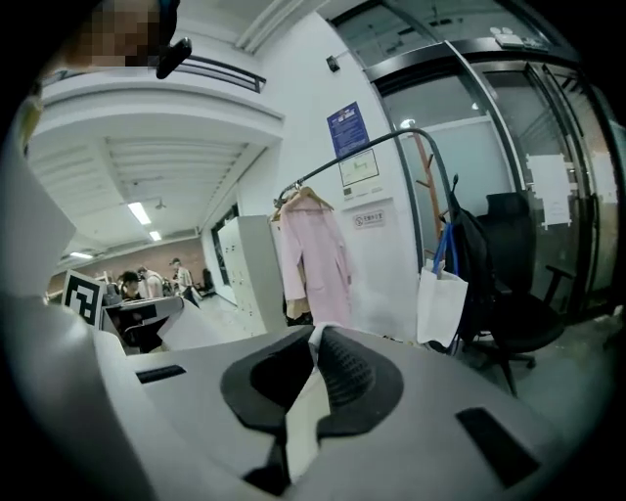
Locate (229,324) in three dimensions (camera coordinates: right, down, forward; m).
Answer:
(-1.853, 1.517, 2.683)

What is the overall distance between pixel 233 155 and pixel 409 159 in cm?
233.1

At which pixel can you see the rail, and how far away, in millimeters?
(376, 142), 564 millimeters

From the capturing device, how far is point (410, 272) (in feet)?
3.19

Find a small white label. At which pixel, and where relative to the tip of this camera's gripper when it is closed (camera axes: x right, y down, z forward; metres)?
(370, 217), offset (0.413, -0.320, 0.975)

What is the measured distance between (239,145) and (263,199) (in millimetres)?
891

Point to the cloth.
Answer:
[305,416]

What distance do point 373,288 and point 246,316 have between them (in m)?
1.84

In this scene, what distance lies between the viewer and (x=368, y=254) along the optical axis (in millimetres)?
1161

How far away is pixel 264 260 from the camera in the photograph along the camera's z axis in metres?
1.74

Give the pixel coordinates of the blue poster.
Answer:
[347, 130]

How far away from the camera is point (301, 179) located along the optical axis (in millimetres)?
898

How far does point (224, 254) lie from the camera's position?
203.2 centimetres

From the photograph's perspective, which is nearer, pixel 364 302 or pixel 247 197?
pixel 364 302

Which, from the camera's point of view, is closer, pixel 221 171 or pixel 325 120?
pixel 325 120

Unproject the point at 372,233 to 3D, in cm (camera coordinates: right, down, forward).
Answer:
(42.6, -14.9, 110.3)

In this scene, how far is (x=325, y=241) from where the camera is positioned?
950mm

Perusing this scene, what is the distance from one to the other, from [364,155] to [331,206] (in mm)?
474

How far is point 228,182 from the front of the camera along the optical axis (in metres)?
2.38

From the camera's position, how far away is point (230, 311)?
328.0 cm

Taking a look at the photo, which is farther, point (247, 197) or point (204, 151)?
point (247, 197)
